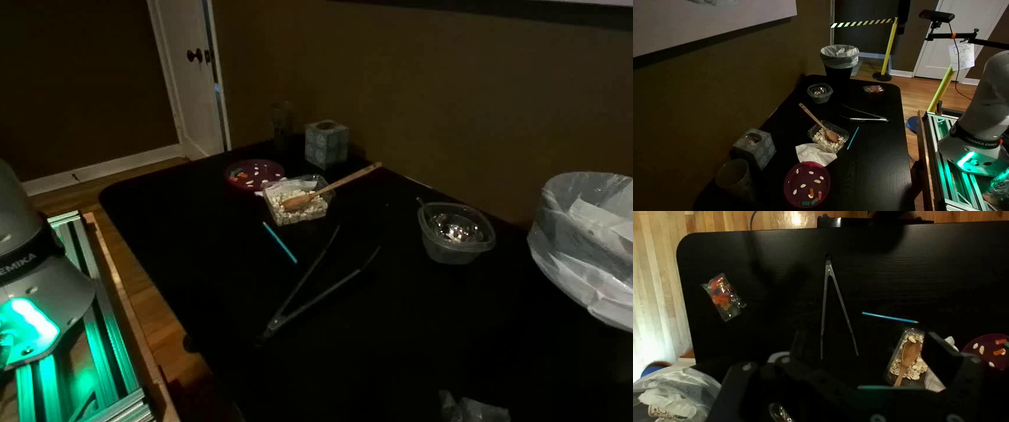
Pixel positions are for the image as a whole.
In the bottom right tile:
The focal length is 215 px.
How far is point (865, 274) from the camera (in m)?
0.629
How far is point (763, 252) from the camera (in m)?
0.647
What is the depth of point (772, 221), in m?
1.362
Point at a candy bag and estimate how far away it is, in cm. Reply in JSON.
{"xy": [722, 296], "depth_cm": 69.5}
